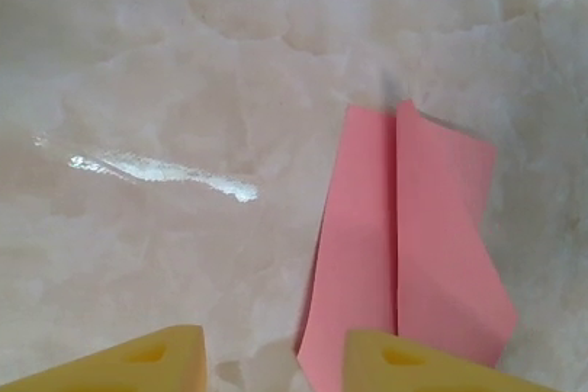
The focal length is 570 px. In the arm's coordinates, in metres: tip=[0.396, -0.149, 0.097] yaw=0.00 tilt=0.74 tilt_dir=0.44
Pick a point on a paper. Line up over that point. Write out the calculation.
Paper: at (404, 267)
Going straight down, the gripper lands at: (85, 232)
Gap right in the picture ≈ 0.132 m
Gap up in the picture ≈ -0.041 m
Picture right, in the arm's axes = (cos(yaw), sin(yaw)) = (cos(0.00), sin(0.00)) = (1.000, 0.000)
Picture up, in the arm's axes = (-sin(yaw), cos(yaw)) = (0.000, 1.000)
Move = gap right * picture right + gap up * picture up = 0.132 * (1.000, 0.000) + (-0.041) * (0.000, 1.000) = (0.132, -0.041) m
New position = tip + move = (0.396, -0.149) + (0.132, -0.041) = (0.528, -0.190) m
Distance to move = sqrt(0.132^2 + (-0.041)^2) = 0.138 m
Lined up before moving (within 0.02 m)? 0.138 >= 0.02, so no
